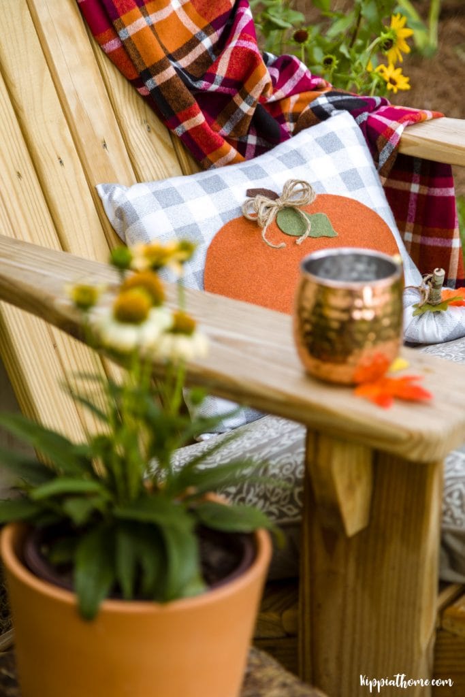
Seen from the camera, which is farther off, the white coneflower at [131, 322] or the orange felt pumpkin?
orange felt pumpkin

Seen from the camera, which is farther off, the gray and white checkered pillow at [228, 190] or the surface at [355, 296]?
gray and white checkered pillow at [228, 190]

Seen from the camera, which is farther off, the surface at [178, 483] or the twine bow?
twine bow

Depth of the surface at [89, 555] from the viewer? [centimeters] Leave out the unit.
112

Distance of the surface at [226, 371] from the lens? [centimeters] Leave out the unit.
123

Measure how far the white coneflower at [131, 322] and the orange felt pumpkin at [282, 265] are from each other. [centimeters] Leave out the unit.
68

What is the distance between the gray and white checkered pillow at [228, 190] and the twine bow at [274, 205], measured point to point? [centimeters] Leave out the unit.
7

